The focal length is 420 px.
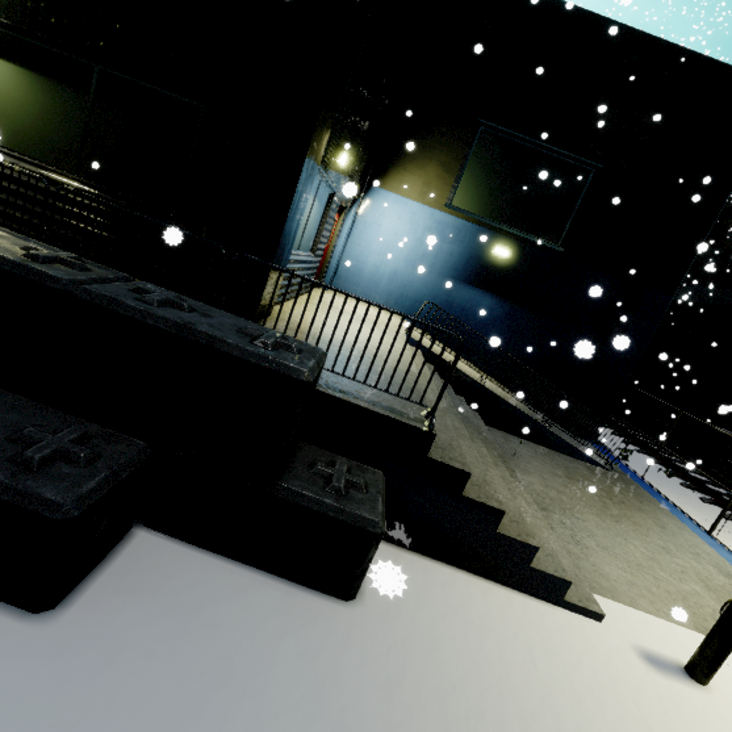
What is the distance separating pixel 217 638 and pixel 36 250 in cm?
345

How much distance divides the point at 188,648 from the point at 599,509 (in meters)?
8.09

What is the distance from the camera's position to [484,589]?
14.9ft

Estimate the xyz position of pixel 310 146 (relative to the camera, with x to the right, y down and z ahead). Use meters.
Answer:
(-0.70, -2.78, 5.20)

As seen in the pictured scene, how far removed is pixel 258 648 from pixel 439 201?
504 inches

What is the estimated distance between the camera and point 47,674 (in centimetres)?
234

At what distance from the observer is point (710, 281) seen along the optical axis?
27190mm

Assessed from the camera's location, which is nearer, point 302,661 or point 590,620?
point 302,661

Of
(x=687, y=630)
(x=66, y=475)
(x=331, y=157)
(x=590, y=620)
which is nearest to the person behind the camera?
(x=66, y=475)

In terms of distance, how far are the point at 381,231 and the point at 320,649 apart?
1214cm

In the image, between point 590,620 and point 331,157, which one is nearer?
point 590,620

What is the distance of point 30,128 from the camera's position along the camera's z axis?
5.47 m

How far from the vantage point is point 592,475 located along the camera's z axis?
10.4m

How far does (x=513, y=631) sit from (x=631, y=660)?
4.48ft

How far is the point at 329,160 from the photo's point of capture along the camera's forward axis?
24.8 feet

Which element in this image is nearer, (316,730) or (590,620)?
(316,730)

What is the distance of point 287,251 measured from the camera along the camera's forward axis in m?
6.05

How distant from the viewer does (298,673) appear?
2932mm

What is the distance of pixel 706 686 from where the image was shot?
176 inches

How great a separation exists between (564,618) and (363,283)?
1093 cm

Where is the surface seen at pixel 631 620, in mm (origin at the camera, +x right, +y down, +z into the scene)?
(3060, 2932, 5064)

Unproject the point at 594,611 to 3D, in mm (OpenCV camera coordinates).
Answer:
(2485, 2665, 4758)

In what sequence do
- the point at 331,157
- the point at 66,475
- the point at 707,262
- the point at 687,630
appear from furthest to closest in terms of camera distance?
the point at 707,262 → the point at 331,157 → the point at 687,630 → the point at 66,475
